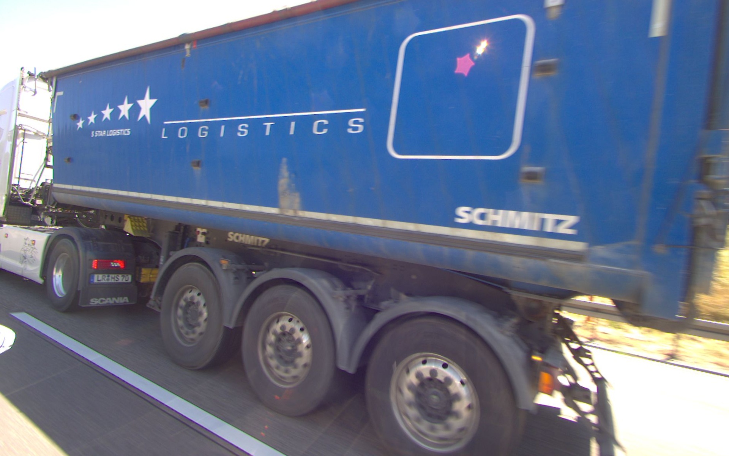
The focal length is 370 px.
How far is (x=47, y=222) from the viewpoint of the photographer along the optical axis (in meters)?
6.58

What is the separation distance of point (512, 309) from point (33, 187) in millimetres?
7573

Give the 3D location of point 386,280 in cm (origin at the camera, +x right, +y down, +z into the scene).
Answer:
(17, 35, 323)

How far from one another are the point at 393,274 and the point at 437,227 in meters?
0.83

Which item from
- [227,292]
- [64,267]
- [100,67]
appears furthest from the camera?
[100,67]

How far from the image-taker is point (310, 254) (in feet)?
12.1

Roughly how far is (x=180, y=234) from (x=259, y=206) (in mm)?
2074

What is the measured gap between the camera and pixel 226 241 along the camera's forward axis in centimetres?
424

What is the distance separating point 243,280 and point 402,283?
1686 millimetres

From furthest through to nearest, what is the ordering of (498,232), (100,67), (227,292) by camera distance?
1. (100,67)
2. (227,292)
3. (498,232)

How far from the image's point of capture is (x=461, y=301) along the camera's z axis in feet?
9.31

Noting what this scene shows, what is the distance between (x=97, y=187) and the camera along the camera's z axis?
189 inches

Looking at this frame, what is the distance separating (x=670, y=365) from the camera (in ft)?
22.3

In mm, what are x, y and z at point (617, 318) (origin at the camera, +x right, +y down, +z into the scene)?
(1556, 477, 2324)

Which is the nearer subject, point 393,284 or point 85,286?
point 393,284

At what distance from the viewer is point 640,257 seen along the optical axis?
1.82 metres

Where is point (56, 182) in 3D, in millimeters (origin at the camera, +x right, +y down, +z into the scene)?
(-5437, -947, 6572)

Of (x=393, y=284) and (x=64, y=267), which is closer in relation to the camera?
(x=393, y=284)

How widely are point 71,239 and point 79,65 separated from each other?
7.64ft

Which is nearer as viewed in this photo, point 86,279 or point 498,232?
point 498,232

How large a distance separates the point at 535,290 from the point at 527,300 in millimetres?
96

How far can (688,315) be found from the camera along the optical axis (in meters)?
2.00

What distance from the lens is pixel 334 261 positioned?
335 cm
